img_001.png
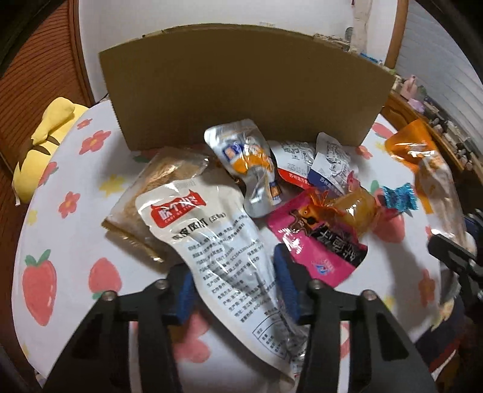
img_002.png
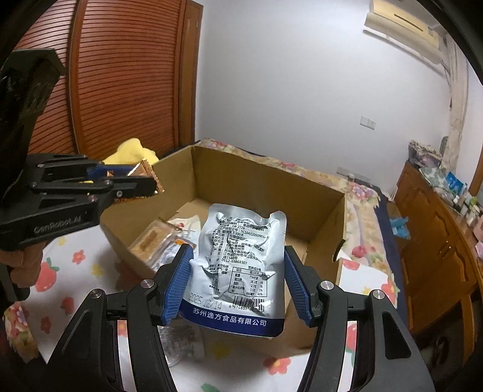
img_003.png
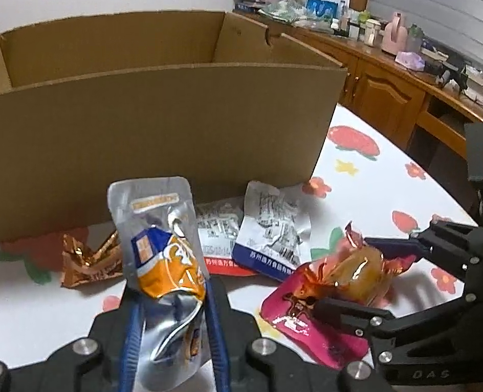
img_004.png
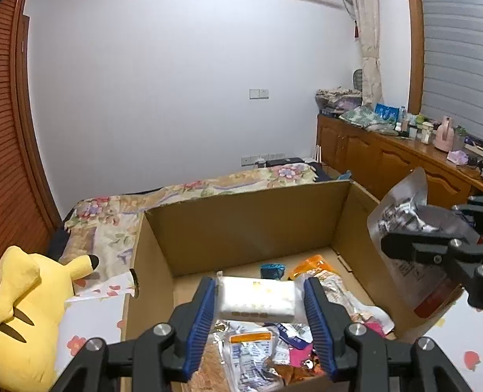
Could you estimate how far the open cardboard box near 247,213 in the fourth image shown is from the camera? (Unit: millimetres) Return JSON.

{"answer_mm": 328}

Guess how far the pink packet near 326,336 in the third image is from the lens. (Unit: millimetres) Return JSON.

{"answer_mm": 189}

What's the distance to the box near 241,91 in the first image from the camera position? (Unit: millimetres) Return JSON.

{"answer_mm": 146}

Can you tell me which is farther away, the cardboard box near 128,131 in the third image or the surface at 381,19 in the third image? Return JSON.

{"answer": "surface at 381,19 in the third image"}

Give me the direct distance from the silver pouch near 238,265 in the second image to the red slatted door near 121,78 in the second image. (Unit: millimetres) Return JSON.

{"answer_mm": 1008}

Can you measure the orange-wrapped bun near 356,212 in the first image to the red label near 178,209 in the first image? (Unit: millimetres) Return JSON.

{"answer_mm": 126}

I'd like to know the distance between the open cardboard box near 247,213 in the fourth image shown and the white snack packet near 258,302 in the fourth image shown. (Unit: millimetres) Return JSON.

{"answer_mm": 223}

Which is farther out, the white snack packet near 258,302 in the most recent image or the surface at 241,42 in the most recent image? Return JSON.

{"answer": "surface at 241,42 in the most recent image"}

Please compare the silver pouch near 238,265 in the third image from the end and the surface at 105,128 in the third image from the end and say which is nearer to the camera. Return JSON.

{"answer": "silver pouch near 238,265 in the third image from the end"}

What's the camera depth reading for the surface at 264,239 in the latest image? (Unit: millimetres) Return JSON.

{"answer_mm": 353}

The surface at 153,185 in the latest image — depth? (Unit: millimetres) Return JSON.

{"answer_mm": 2006}

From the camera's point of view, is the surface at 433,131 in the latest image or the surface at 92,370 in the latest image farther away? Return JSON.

{"answer": "surface at 433,131 in the latest image"}

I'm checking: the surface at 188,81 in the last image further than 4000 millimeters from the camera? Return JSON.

{"answer": false}

